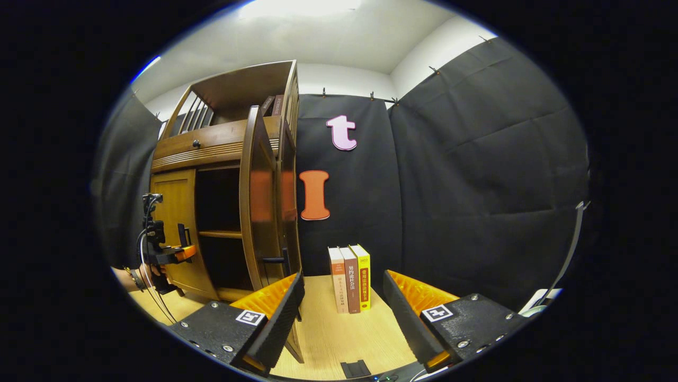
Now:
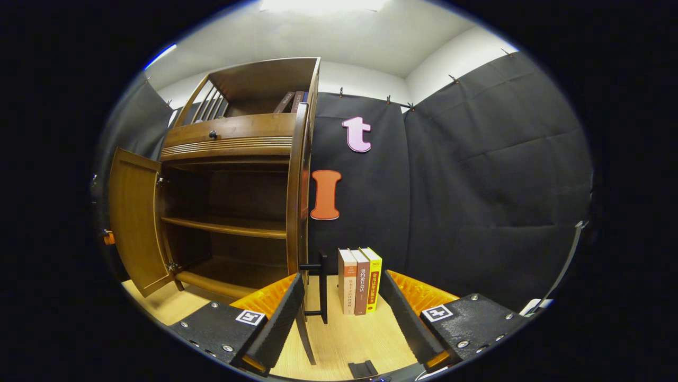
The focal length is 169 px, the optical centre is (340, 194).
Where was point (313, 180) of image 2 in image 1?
[301, 181]
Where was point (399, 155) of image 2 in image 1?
[385, 150]
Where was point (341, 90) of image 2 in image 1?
[323, 90]
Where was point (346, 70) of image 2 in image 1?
[330, 70]
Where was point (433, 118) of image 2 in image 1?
[417, 111]
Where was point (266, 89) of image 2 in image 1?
[248, 96]
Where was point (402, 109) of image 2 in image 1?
[387, 104]
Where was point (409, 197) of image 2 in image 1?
[399, 191]
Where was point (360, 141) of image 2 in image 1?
[346, 139]
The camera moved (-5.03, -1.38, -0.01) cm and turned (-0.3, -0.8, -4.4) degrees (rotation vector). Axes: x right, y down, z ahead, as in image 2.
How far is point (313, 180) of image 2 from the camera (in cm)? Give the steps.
Match in image 1: (301, 181)
Lens distortion: small
Corrected for the turn = (301, 181) rotated by (0.3, 0.8, 4.4) degrees = (305, 177)
Shift in x = 305 - 313 = -8 px, too small to triangulate
Depth by eye ~ 95.0 cm
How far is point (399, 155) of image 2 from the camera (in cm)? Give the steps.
Match in image 1: (385, 150)
Lens distortion: too large to triangulate
Depth by eye ~ 104.8 cm
